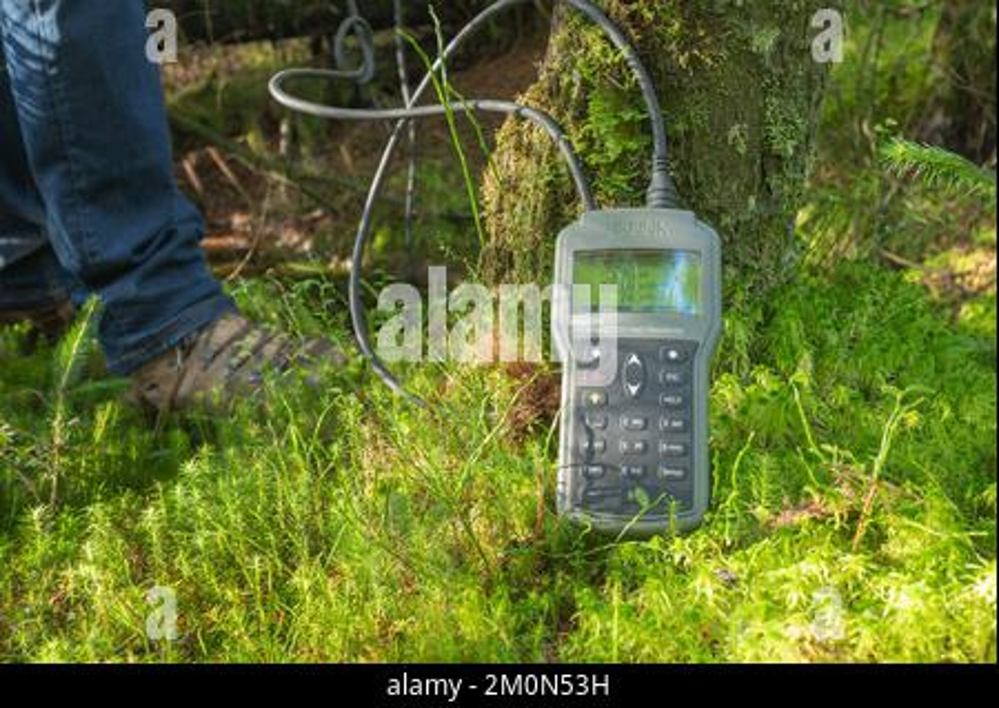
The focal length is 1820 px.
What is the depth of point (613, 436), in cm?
101.8
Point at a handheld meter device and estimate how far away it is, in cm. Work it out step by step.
Location: (636, 367)
Edge pixels: (633, 533), (640, 209)
Span in the image = √((640 − 633)² + (533 − 209)²) = 324 px
Physical span ≈ 18.4 cm
Depth = focal length × physical span ÷ span in the image = 1820 × 18.4 ÷ 324 = 103.4 cm
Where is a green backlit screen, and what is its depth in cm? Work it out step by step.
Location: (640, 280)
Edge pixels: (573, 276), (700, 285)
Span in the image = √((700 − 573)² + (285 − 276)²) = 127 px
Physical span ≈ 7.2 cm
Depth = focal length × physical span ÷ span in the image = 1820 × 7.2 ÷ 127 = 103.2 cm
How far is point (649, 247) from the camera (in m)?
1.034
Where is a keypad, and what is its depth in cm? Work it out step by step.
Location: (638, 429)
Edge pixels: (624, 513), (653, 342)
Span in the image = √((653 − 624)² + (513 − 342)²) = 173 px
Physical span ≈ 9.7 cm
Depth = focal length × physical span ÷ span in the image = 1820 × 9.7 ÷ 173 = 102.0 cm
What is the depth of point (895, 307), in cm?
120.3
